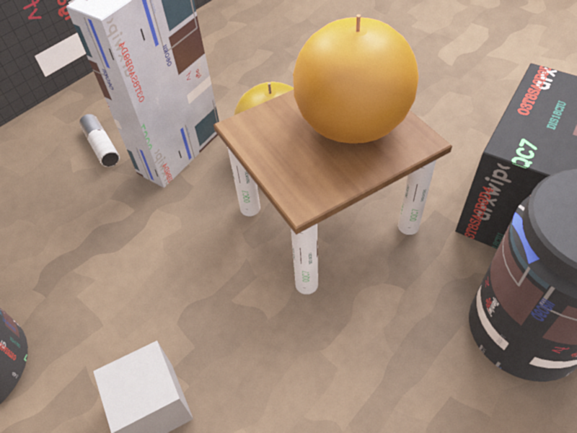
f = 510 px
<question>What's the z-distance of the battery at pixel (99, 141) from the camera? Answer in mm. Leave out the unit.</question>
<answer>493</answer>
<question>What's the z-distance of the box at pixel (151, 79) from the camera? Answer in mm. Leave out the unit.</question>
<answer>402</answer>
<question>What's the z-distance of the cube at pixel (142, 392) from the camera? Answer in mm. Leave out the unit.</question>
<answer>317</answer>
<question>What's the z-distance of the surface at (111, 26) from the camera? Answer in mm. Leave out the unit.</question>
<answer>349</answer>
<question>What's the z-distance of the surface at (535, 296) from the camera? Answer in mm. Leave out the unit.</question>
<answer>282</answer>
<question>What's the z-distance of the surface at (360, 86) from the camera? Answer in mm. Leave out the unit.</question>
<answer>304</answer>
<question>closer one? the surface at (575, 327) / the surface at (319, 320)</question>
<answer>surface at (575, 327)</answer>
